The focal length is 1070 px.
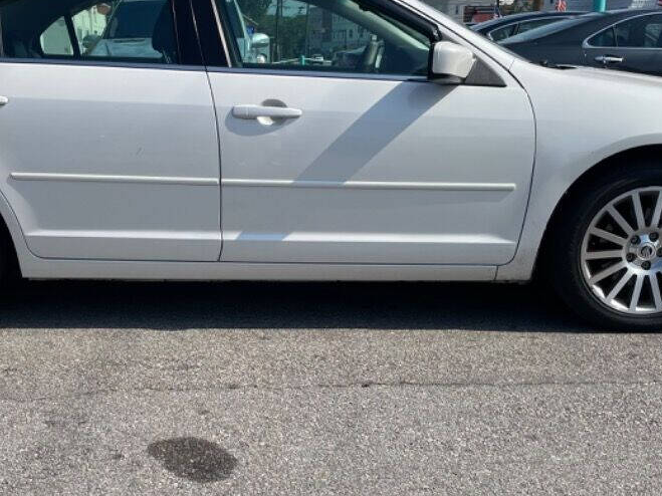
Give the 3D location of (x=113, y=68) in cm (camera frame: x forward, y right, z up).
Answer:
(472, -96, 79)

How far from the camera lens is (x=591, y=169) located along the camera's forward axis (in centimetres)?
501

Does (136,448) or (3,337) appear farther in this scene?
(3,337)

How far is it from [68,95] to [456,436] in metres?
2.22

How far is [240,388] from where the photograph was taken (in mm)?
4307

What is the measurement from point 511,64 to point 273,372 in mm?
1743

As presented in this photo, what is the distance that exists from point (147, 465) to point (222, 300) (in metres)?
2.05

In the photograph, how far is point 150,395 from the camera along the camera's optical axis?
420 cm

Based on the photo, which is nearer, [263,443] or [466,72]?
[263,443]

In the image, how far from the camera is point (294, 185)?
4.79 metres

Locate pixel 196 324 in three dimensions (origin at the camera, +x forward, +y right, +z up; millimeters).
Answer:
(5132, -648, -369)

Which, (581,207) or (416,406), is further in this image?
(581,207)

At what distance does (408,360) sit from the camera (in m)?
4.69

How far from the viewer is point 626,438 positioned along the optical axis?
3947 mm

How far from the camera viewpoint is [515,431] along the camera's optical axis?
13.0 ft

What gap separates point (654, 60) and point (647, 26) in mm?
347

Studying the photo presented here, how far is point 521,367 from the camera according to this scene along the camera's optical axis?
465 centimetres

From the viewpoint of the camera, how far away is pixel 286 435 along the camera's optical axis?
385 cm

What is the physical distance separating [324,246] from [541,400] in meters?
1.20

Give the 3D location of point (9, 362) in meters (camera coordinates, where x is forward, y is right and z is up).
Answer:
(4.53, -1.39, -0.49)

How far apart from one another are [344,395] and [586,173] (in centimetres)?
160
